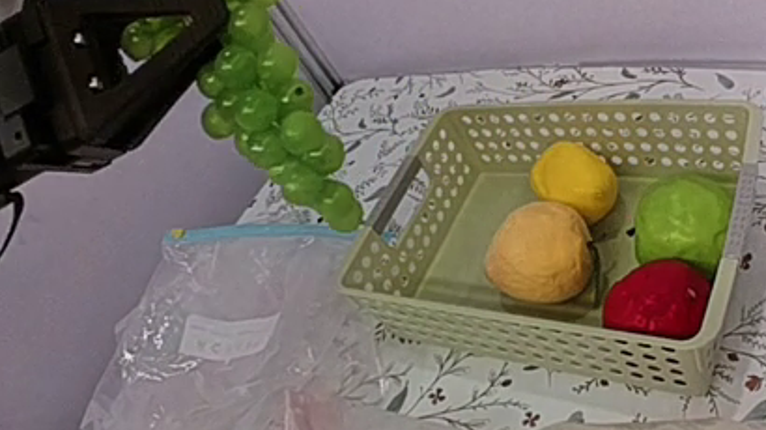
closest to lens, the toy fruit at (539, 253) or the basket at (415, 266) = toy fruit
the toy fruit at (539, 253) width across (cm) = 7.5
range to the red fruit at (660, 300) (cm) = 36.2
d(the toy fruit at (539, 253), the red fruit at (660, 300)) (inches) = 4.1
